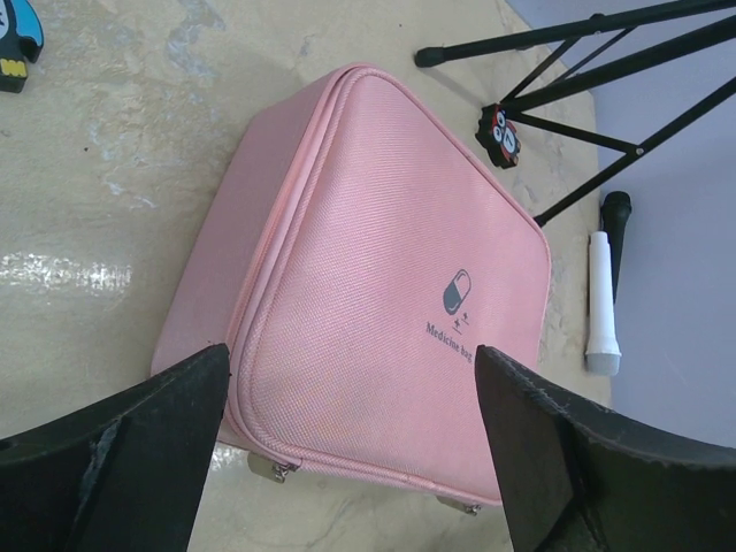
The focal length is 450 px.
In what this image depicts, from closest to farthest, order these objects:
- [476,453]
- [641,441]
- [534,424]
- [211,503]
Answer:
[641,441]
[534,424]
[211,503]
[476,453]

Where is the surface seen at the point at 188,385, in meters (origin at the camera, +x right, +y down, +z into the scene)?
(-0.048, 0.027, 0.114)

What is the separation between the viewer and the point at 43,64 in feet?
0.72

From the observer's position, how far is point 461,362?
0.28m

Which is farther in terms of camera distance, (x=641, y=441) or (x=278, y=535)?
(x=278, y=535)

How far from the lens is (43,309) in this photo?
21.0cm

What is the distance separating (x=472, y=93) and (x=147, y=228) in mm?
402

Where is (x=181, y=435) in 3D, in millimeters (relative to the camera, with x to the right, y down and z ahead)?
(-47, 38, 109)

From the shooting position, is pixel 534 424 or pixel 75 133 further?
pixel 75 133

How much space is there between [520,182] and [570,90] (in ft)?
0.43

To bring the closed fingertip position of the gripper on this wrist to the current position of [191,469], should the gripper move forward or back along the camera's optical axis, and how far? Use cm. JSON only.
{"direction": "back", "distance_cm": 3.3}

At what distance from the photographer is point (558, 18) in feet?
2.18

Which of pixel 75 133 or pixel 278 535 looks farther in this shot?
pixel 278 535

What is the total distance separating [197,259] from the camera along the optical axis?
250mm

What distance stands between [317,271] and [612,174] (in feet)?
1.37

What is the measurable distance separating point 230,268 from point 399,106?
0.459ft

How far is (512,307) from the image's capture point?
1.104ft

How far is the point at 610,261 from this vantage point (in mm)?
726

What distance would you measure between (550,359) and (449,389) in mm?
392

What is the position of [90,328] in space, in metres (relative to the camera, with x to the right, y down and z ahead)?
(-0.144, 0.024, 0.224)

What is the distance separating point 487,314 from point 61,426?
10.38 inches

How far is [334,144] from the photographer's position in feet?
0.76

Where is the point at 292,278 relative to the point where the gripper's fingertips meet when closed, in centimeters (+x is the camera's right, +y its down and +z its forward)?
(-2.9, -2.5, 5.4)

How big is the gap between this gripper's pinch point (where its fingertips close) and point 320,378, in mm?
61

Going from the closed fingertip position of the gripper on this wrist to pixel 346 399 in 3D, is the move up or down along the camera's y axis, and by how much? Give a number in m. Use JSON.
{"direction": "down", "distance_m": 0.032}

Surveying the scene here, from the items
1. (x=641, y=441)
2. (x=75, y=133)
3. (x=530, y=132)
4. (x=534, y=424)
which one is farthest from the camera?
(x=530, y=132)

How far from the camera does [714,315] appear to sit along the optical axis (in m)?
0.70
